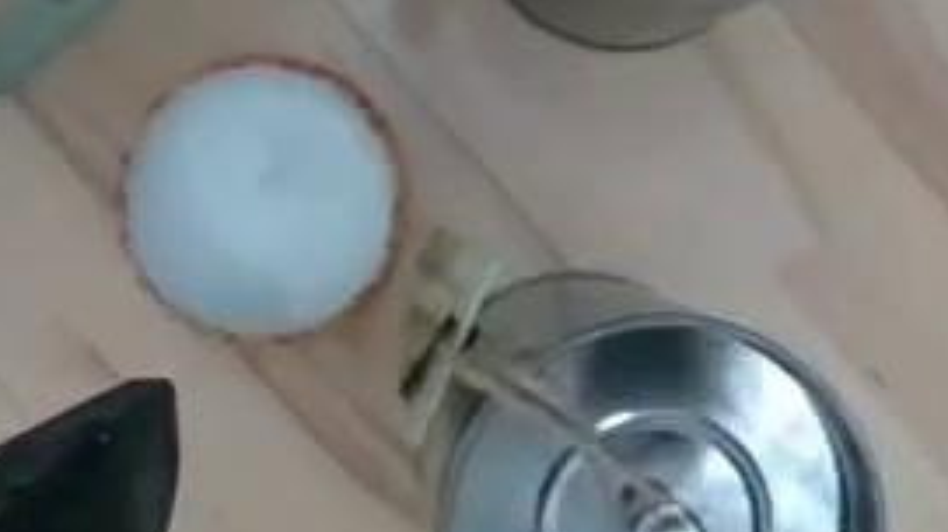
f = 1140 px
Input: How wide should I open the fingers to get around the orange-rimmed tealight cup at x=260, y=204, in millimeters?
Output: 56 millimeters
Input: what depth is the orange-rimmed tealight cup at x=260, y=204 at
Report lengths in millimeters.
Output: 239 millimeters
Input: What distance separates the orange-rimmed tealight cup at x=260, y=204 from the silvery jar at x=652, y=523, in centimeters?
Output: 10.5 centimeters
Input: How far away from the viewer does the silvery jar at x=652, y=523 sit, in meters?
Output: 0.190 meters
